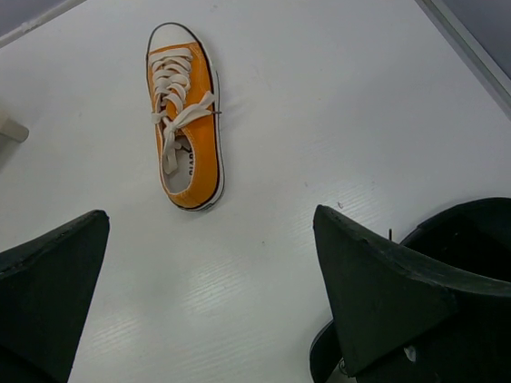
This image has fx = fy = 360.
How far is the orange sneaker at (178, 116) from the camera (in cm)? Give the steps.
Real size ≈ 7.5 cm
Endpoints: (153, 120), (218, 112)
Size in the image = sqrt((218 - 153)^2 + (120 - 112)^2) = 65 px
Distance = focal length * real size / size in the image = 360 * 7.5 / 65 = 41.5 cm
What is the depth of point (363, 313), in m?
0.10
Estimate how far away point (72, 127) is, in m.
0.50
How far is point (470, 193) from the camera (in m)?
0.35
